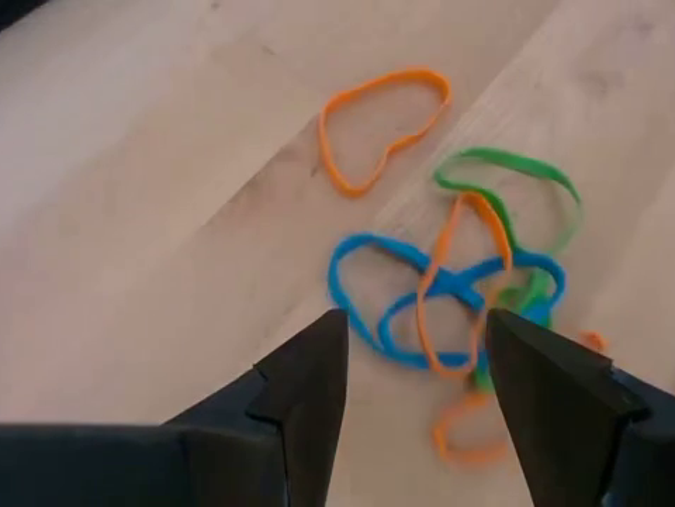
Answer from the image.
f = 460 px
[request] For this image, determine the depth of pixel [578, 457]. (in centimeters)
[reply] Somewhere near 6.4 cm.
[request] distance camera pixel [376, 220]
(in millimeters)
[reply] Close to 180 mm.
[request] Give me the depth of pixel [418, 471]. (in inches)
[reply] About 6.2 in from the camera.
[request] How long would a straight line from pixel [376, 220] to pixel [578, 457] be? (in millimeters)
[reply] Around 125 mm, point to point.
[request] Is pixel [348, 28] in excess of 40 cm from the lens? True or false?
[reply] false
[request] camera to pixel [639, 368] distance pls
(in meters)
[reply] Close to 0.173 m.
